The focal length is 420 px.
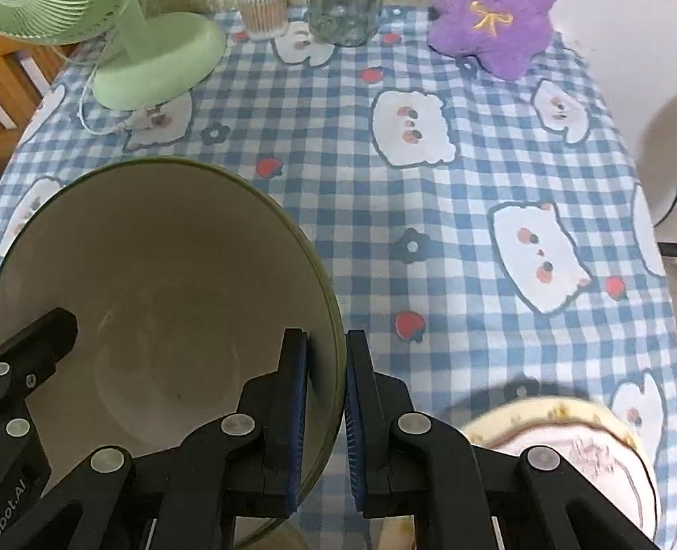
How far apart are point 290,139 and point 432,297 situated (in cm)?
19.4

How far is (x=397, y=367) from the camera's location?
294mm

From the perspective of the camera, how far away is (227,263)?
144mm

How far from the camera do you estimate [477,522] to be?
0.06 meters

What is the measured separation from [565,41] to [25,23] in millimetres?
624

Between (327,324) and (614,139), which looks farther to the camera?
(614,139)

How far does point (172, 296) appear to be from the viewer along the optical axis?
0.15m

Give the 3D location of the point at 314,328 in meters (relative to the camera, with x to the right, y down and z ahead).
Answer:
(-0.007, 0.015, 0.119)

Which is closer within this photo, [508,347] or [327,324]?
[327,324]

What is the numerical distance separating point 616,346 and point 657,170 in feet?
2.30

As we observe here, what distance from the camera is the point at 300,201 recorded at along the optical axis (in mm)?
347

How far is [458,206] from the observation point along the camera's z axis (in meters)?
0.34

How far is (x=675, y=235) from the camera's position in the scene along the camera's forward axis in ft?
3.26

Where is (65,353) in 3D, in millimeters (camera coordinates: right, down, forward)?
(-104, 32, 134)

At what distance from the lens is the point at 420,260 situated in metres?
0.32

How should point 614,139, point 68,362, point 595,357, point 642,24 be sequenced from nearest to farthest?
1. point 68,362
2. point 595,357
3. point 614,139
4. point 642,24
